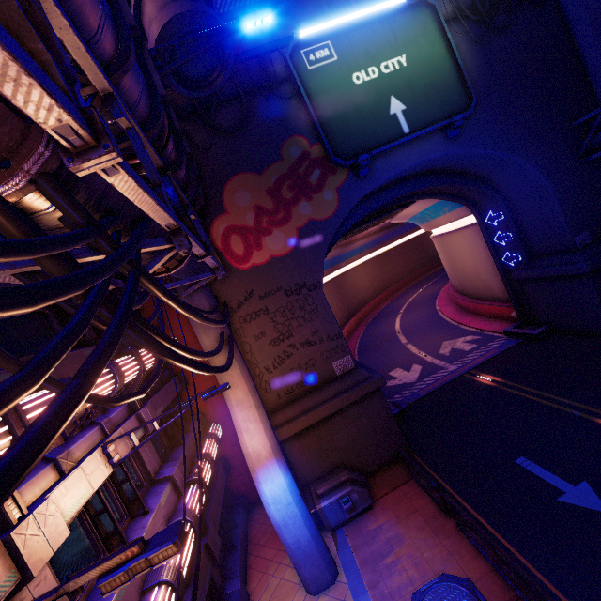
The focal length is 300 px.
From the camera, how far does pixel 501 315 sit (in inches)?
899

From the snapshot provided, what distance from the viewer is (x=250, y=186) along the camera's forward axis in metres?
13.2

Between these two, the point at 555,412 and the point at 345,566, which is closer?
the point at 345,566

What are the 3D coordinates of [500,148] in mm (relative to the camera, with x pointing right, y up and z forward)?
(9997, 7598, 15055)

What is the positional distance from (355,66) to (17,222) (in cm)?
1542

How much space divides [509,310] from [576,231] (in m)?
7.51

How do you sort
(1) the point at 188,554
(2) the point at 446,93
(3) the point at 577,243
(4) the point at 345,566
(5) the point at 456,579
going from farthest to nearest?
(3) the point at 577,243, (2) the point at 446,93, (4) the point at 345,566, (5) the point at 456,579, (1) the point at 188,554

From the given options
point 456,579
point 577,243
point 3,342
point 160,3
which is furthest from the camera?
point 577,243

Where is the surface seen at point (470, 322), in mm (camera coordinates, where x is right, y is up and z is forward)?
(14366, -1870, 25469)

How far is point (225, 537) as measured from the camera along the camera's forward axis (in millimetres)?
12453

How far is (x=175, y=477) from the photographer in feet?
30.9

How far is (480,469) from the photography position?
11492mm

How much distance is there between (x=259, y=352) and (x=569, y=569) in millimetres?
11180

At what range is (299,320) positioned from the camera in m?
13.5

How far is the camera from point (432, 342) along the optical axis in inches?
1001

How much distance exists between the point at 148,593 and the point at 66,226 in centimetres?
751

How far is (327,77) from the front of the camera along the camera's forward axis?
1309 centimetres

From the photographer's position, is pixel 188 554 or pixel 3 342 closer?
pixel 3 342

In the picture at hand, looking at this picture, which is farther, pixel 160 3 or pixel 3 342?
pixel 160 3

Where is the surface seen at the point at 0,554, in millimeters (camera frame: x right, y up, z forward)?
(-4216, -3569, 4223)

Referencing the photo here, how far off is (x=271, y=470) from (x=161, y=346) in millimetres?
7587

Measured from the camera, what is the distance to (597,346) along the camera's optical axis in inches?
599

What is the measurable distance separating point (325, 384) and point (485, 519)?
7.02 metres
